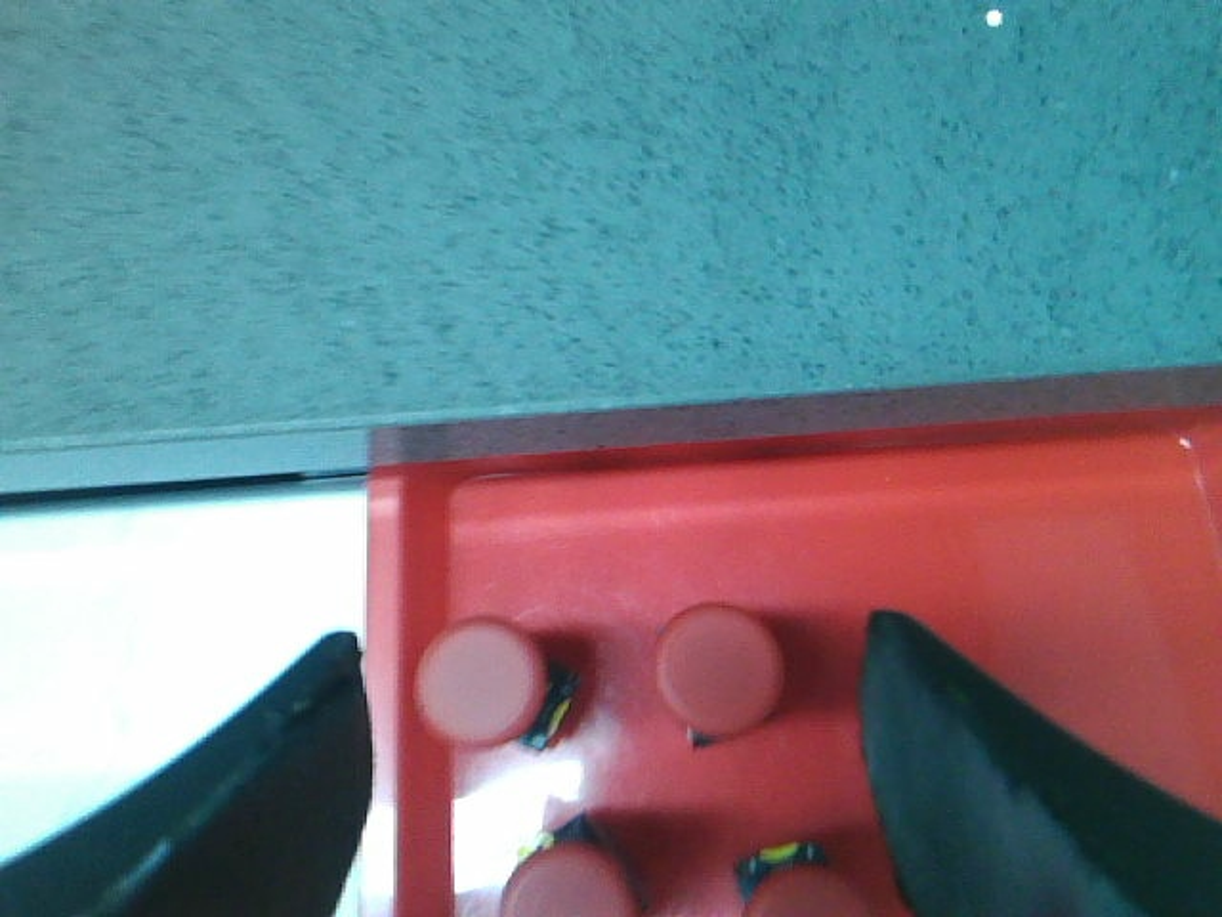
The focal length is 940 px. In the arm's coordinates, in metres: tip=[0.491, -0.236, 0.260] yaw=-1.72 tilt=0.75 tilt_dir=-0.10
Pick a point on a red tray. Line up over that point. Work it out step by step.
Red tray: pixel (1051, 543)
Spot straight below the gripper: (660, 776)
Error right in the picture: about 0.143 m
Error up in the picture: about 0.076 m
Picture right, in the arm's axes = (cos(yaw), sin(yaw)) = (cos(-1.72), sin(-1.72)) = (-0.149, -0.989)
Picture up, in the arm's axes = (-sin(yaw), cos(yaw)) = (0.989, -0.149)
Move = error right * picture right + error up * picture up = 0.143 * (-0.149, -0.989) + 0.076 * (0.989, -0.149) = (0.054, -0.153) m
New position = tip + move = (0.491, -0.236) + (0.054, -0.153) = (0.545, -0.389) m
Distance to move = sqrt(0.054^2 + (-0.153)^2) = 0.162 m
Lined up to begin with (within 0.02 m)? 0.162 >= 0.02, so no
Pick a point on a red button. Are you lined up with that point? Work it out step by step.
Red button: pixel (482, 677)
Spot straight below the gripper: (660, 776)
Error right in the picture: about -0.049 m
Error up in the picture: about 0.024 m
Picture right, in the arm's axes = (cos(yaw), sin(yaw)) = (cos(-1.72), sin(-1.72)) = (-0.149, -0.989)
Picture up, in the arm's axes = (-sin(yaw), cos(yaw)) = (0.989, -0.149)
Move = error right * picture right + error up * picture up = -0.049 * (-0.149, -0.989) + 0.024 * (0.989, -0.149) = (0.031, 0.045) m
New position = tip + move = (0.491, -0.236) + (0.031, 0.045) = (0.522, -0.191) m
Distance to move = sqrt(0.031^2 + 0.045^2) = 0.055 m
Lined up (within 0.02 m)? 0.055 >= 0.02, so no
